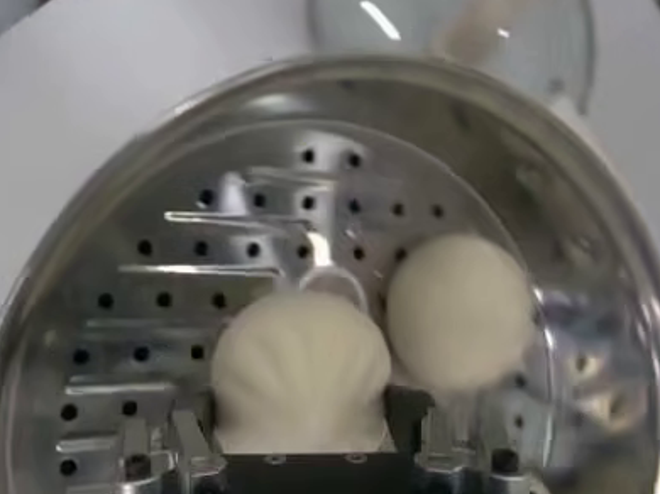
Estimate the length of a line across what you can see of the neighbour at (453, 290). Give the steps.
True span ≈ 7.6 cm
Endpoints: (440, 236), (479, 388)
Span in pixels = √((479 - 440)² + (388 - 236)²) = 157 px
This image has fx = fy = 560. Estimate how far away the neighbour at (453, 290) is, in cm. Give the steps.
Distance = focal length · true span / span in pixels = 560 · 7.6 / 157 = 27.1 cm
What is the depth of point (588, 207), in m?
0.250
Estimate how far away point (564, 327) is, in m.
0.293
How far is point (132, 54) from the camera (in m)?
0.387
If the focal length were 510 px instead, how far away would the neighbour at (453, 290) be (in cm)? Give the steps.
Distance = focal length · true span / span in pixels = 510 · 7.6 / 157 = 24.7 cm
